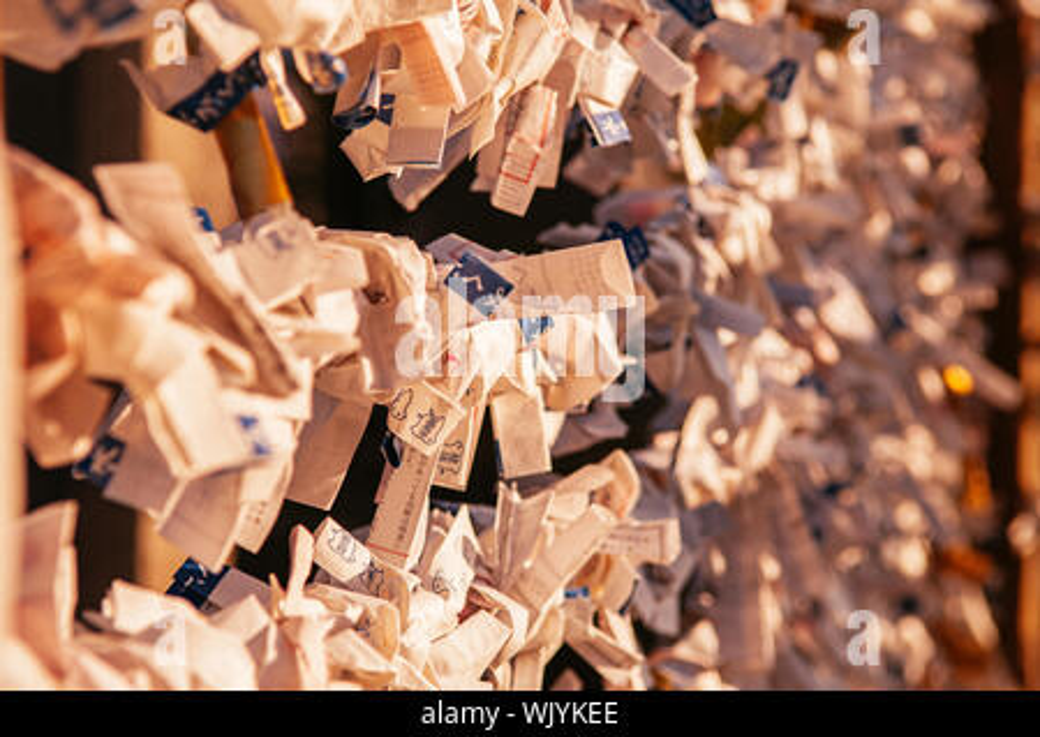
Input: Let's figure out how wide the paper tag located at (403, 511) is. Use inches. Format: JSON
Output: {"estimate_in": 0.9}
